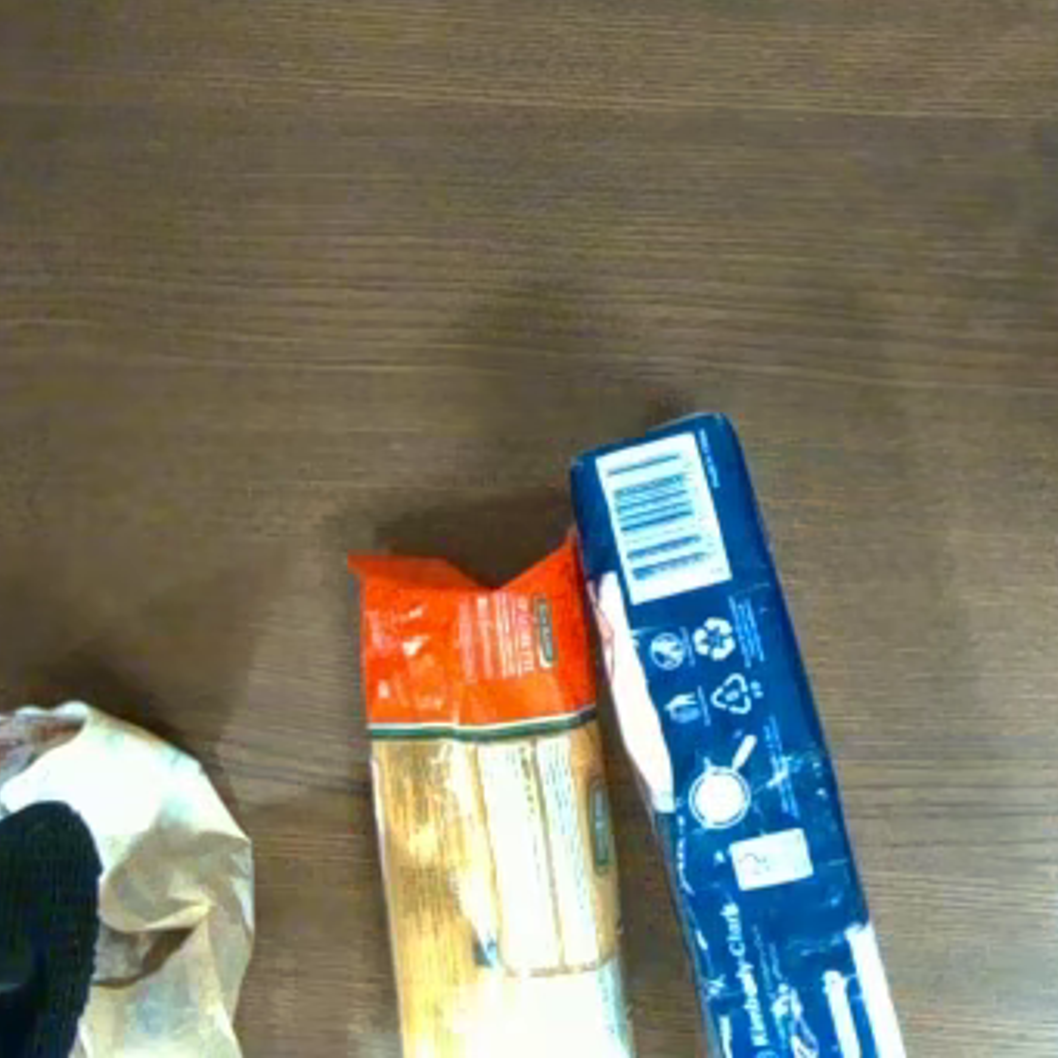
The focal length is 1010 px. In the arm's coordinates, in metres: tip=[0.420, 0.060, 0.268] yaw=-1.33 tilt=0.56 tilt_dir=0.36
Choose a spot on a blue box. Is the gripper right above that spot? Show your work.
Blue box: at (702, 665)
Going straight down, the gripper lands at: (693, 684)
Gap right in the picture ~ 0.003 m
Gap up in the picture ~ 0.005 m
Picture right, in the arm's axes = (cos(yaw), sin(yaw)) = (cos(-1.33), sin(-1.33)) = (0.238, -0.971)
Picture up, in the arm's axes = (-sin(yaw), cos(yaw)) = (0.971, 0.238)
Move = gap right * picture right + gap up * picture up = 0.003 * (0.238, -0.971) + 0.005 * (0.971, 0.238) = (0.006, -0.002) m
Target = tip + move = (0.420, 0.060) + (0.006, -0.002) = (0.426, 0.058) m
Distance to move = sqrt(0.006**2 + (-0.002)**2) = 0.006 m
Lined up (within 0.02 m)? 0.006 < 0.02, so yes
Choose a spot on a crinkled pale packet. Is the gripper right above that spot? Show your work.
Crinkled pale packet: at (76, 758)
Going straight down, the gripper lands at: (693, 684)
Gap right in the picture ~ -0.202 m
Gap up in the picture ~ -0.030 m
Picture right, in the arm's axes = (cos(yaw), sin(yaw)) = (cos(-1.33), sin(-1.33)) = (0.238, -0.971)
Picture up, in the arm's axes = (-sin(yaw), cos(yaw)) = (0.971, 0.238)
Move = gap right * picture right + gap up * picture up = -0.202 * (0.238, -0.971) + (-0.030) * (0.971, 0.238) = (-0.077, 0.189) m
Target = tip + move = (0.420, 0.060) + (-0.077, 0.189) = (0.343, 0.249) m
Distance to move = sqrt((-0.077)**2 + 0.189**2) = 0.204 m
Lined up (within 0.02 m)? 0.204 >= 0.02, so no
